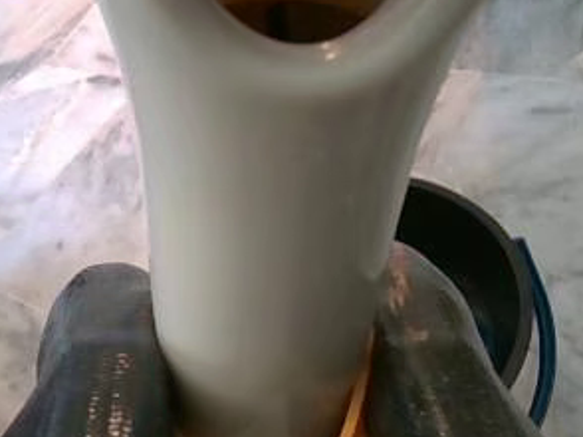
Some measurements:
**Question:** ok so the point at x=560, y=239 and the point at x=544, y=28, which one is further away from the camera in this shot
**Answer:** The point at x=544, y=28

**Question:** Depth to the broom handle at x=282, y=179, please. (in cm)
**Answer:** 6.1 centimeters

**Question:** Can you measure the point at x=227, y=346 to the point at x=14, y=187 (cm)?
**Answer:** 129.5 centimeters

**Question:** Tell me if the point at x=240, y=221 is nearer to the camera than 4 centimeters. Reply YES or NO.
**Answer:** NO

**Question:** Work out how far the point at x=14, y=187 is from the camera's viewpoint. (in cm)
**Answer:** 128.3 centimeters

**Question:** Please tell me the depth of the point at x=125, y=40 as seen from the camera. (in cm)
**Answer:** 6.2 centimeters

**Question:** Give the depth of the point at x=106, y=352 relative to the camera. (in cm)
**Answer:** 6.9 centimeters

